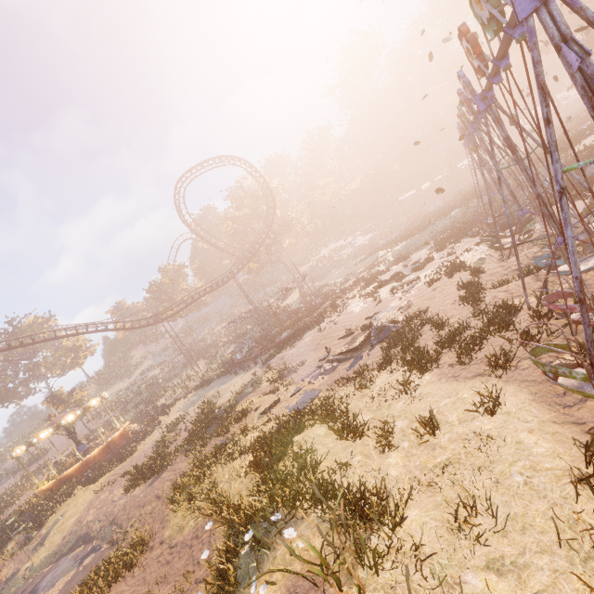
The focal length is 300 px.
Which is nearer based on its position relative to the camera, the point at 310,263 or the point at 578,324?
the point at 578,324

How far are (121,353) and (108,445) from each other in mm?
58688

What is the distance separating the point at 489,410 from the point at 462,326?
4394mm

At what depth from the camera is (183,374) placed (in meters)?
44.9

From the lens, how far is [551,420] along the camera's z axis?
19.2 ft

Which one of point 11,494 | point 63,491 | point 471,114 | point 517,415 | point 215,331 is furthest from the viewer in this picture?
point 215,331

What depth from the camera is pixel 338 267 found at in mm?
55156

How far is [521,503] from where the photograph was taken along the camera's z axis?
456 centimetres

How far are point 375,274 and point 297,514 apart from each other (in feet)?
85.0

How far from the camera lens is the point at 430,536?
483 centimetres

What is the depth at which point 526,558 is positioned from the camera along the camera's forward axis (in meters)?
3.95

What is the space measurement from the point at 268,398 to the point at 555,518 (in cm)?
1223

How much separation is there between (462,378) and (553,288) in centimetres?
560

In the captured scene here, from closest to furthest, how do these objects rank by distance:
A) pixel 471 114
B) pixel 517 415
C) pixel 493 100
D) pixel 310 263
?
1. pixel 517 415
2. pixel 493 100
3. pixel 471 114
4. pixel 310 263

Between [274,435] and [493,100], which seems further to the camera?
[274,435]

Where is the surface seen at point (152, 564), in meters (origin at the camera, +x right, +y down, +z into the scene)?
(-4.17, 7.74, 8.59)

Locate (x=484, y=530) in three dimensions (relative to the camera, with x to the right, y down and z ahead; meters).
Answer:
(2.87, 3.58, 4.56)

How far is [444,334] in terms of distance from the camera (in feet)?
36.2

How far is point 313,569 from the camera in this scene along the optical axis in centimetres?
453

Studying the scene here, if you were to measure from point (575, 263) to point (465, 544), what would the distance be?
436 centimetres

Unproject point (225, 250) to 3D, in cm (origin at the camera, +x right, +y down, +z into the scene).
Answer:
(-1095, -714, 4522)

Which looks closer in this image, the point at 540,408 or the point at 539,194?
the point at 540,408

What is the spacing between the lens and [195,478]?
1072cm
